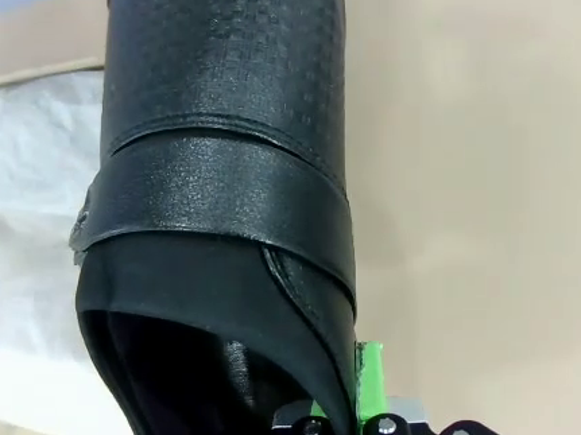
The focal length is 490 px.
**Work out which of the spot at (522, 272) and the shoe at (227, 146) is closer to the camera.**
The shoe at (227, 146) is nearer.

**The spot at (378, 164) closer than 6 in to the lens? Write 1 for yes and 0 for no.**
0

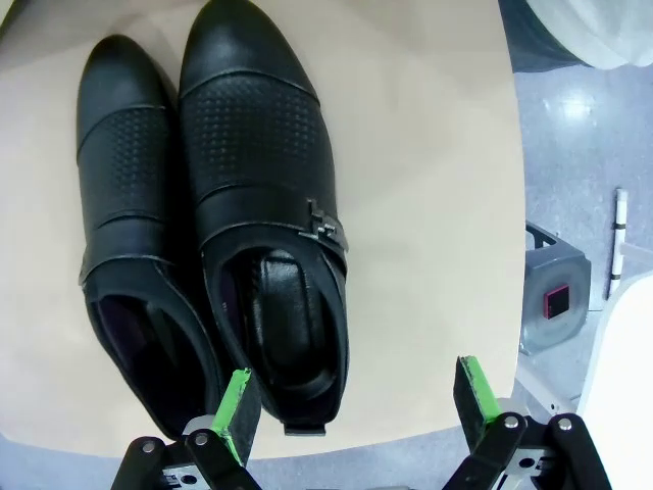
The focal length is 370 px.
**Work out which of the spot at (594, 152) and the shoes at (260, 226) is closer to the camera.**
The shoes at (260, 226) is nearer.

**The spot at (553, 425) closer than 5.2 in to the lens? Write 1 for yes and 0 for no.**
1

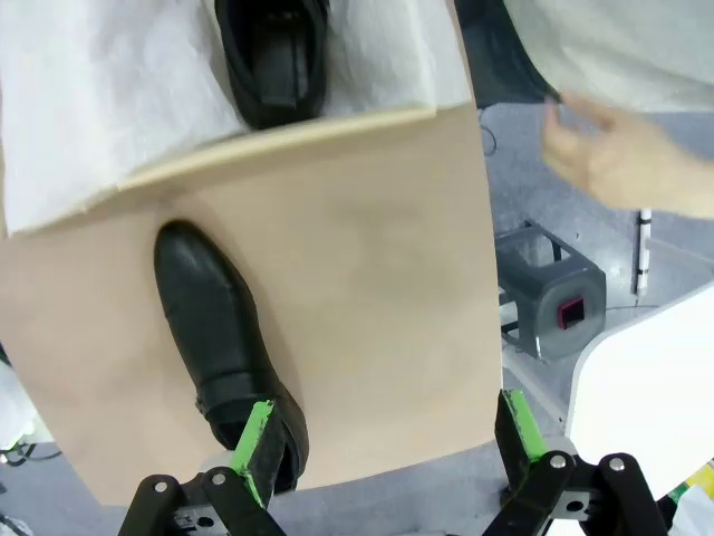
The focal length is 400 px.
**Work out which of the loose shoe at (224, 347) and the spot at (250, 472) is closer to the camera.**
The spot at (250, 472) is nearer.

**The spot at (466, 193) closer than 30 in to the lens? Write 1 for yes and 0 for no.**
1

